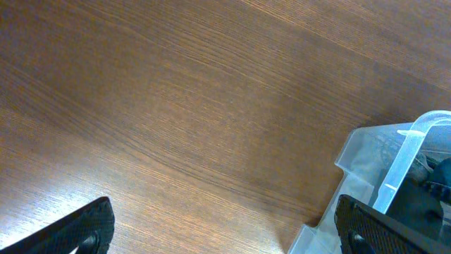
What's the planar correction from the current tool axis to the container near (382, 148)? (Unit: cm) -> 18.9 centimeters right, 7.0 centimeters down.
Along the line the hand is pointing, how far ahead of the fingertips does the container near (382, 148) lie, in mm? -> 164 millimeters.
